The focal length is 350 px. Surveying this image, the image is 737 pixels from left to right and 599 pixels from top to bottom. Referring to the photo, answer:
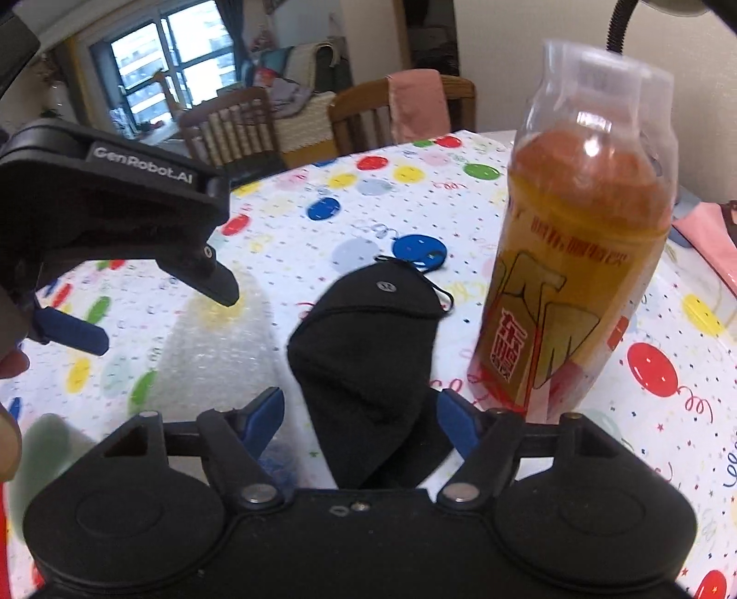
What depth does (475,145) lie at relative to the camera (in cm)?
44.4

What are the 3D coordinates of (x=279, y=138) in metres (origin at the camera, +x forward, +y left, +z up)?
(1.520, 0.431, 0.794)

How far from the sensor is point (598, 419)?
163 millimetres

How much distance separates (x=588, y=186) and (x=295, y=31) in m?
3.15

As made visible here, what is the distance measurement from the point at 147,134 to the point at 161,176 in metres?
3.93

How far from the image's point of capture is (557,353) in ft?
0.38

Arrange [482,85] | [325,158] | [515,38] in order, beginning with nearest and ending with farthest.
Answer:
[515,38], [482,85], [325,158]

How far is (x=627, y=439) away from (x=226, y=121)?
1.74m

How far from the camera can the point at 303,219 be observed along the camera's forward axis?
354 millimetres

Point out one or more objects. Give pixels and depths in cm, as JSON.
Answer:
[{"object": "bottle", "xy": [581, 258], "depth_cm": 8.8}, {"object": "black mask", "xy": [364, 350], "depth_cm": 18.8}]

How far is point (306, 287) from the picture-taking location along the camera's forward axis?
0.28 m

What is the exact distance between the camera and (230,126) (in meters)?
1.39

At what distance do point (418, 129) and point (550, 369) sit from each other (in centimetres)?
88.6

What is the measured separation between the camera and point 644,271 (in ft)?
0.28

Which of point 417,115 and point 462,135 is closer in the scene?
point 462,135

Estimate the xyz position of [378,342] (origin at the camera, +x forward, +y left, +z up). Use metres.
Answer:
(0.196, -0.006, -0.025)

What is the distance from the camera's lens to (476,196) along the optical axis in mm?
344

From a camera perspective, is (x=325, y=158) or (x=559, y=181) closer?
(x=559, y=181)
